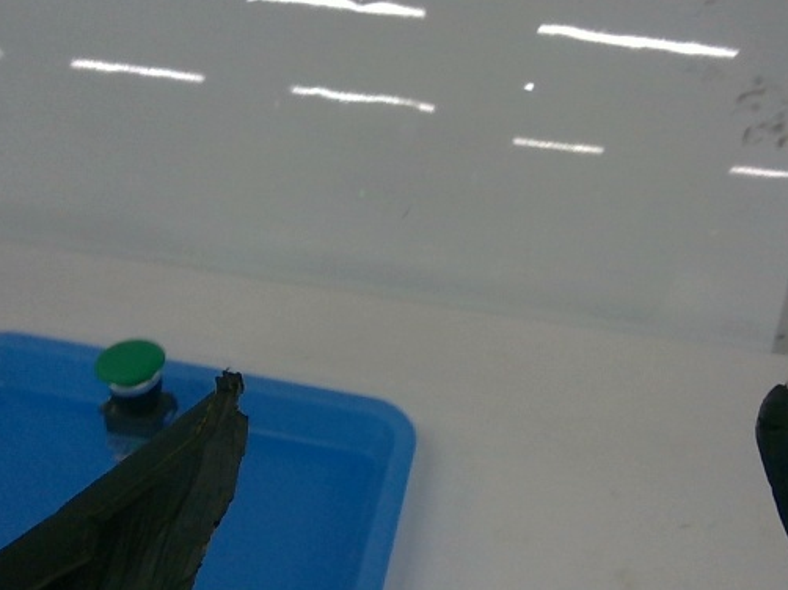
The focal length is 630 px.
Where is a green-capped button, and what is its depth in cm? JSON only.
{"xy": [127, 363], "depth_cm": 36.3}
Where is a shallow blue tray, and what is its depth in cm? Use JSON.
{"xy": [41, 383], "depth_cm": 43.5}
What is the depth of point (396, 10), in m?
0.55
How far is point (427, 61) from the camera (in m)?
0.56
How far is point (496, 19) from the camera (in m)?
0.55
